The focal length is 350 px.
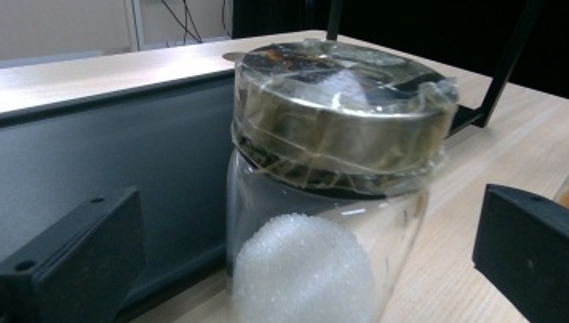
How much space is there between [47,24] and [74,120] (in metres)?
1.272

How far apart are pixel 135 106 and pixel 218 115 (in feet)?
0.272

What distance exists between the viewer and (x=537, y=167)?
1.058 ft

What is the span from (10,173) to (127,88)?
180 mm

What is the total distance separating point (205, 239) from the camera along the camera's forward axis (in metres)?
0.204

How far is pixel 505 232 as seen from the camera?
0.083 m

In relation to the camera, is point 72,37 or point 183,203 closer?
point 183,203

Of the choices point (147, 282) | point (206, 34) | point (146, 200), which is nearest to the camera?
point (147, 282)

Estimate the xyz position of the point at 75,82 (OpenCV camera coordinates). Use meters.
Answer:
(-0.239, -0.090, 0.395)

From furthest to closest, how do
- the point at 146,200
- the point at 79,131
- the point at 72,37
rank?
the point at 72,37 > the point at 79,131 > the point at 146,200

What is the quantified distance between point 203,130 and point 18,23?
4.337 ft

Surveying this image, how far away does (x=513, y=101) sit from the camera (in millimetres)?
464

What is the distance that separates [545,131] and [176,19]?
1.563 meters

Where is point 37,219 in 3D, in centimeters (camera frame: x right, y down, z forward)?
(-14.8, 3.5, 20.5)

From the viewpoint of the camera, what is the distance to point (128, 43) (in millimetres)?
1504

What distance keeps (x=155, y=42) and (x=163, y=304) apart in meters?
1.627

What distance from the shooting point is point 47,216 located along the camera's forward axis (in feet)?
0.681

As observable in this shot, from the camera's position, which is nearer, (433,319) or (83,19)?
(433,319)

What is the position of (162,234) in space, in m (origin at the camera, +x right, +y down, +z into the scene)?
(-0.073, 0.043, 0.205)

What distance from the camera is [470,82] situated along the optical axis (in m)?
0.518

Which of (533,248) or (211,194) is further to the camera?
(211,194)

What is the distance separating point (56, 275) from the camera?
0.057 metres

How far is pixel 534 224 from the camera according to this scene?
75mm
